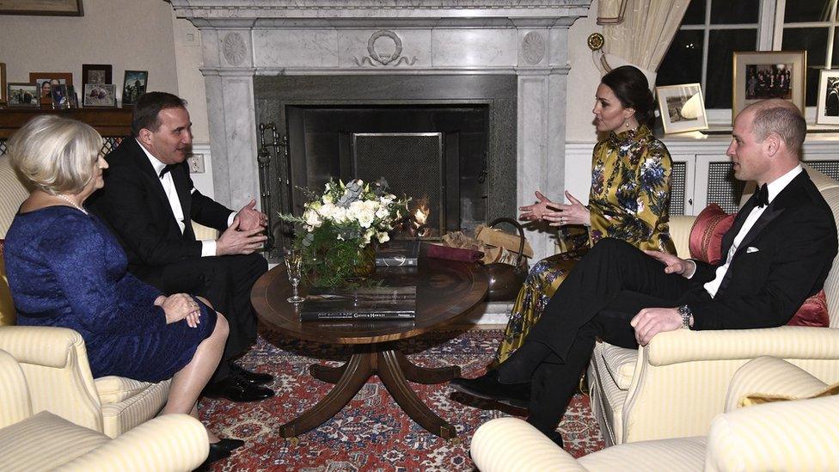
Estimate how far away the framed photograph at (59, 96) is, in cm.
420.7
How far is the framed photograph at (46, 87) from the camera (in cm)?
423.4
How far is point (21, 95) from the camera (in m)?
4.27
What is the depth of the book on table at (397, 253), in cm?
280.7
